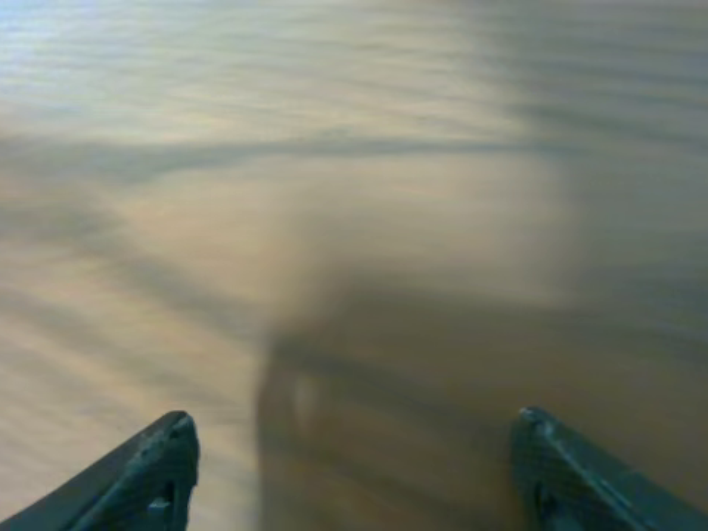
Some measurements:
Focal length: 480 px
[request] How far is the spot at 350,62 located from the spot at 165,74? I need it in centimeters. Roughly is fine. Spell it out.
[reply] seven centimetres
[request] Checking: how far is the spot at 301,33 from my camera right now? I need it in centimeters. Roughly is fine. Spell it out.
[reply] sixteen centimetres
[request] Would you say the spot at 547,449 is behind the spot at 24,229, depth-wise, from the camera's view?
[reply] nope
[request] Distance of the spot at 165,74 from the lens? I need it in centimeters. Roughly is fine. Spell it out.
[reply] seventeen centimetres
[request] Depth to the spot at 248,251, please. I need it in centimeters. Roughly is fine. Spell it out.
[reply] fourteen centimetres
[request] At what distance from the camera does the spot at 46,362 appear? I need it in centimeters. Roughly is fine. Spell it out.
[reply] fifteen centimetres
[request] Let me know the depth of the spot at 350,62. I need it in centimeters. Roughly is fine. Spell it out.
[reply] fifteen centimetres
